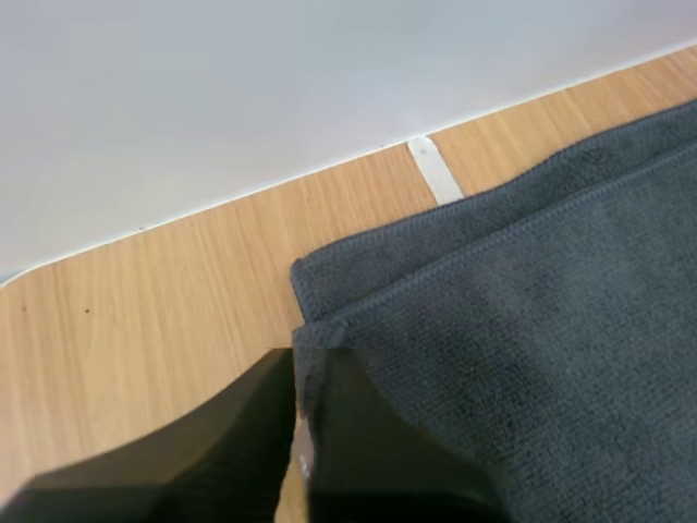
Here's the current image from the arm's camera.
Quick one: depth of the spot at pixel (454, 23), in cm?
13.7 cm
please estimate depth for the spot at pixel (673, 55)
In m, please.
0.197 m
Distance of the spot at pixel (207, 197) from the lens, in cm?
17.7 cm
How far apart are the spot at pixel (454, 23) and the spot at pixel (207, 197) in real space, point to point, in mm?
115 mm
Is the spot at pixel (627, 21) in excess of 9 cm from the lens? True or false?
true
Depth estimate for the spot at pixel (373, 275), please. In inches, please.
6.4 in
